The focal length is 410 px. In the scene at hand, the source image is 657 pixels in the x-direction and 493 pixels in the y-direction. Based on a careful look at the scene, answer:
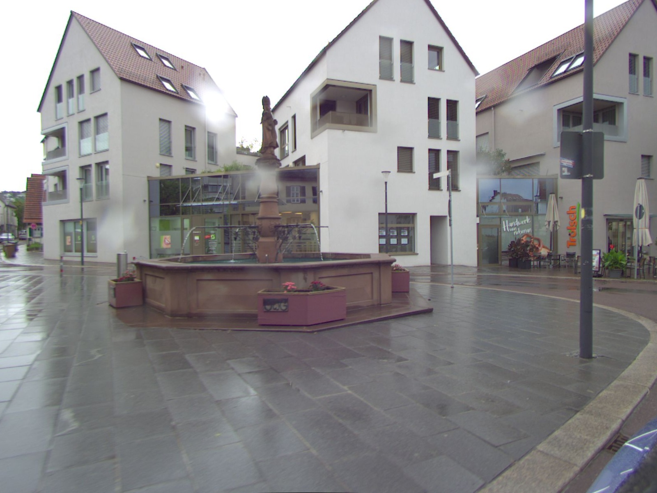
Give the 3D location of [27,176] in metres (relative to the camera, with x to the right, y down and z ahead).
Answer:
(-39.06, -8.68, 51.11)

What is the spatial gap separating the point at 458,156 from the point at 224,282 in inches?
819

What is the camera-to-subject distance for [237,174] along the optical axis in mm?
23730

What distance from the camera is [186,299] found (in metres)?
7.29

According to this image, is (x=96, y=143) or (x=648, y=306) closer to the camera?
(x=648, y=306)

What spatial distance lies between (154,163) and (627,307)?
83.2ft

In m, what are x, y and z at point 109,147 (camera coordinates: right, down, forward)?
(-13.60, -5.91, 24.72)

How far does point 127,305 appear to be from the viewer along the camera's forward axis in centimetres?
854

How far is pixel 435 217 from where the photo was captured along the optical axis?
2554 cm

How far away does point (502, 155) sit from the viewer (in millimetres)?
26042

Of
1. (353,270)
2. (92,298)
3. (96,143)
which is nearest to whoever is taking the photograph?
(353,270)

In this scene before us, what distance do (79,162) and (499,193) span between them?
2740 cm

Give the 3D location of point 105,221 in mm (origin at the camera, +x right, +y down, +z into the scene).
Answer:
(-14137, -1542, 25205)

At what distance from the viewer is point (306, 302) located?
6.57m

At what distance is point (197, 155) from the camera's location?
2904 cm

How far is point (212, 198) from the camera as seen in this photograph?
79.8ft

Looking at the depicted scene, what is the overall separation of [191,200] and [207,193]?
1.17 m

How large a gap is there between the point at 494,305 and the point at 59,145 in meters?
33.3

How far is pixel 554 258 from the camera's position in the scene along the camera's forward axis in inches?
931

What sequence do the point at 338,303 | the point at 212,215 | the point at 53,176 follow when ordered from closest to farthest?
the point at 338,303, the point at 212,215, the point at 53,176

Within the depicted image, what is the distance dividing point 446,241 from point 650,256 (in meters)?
9.85

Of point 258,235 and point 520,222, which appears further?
point 520,222
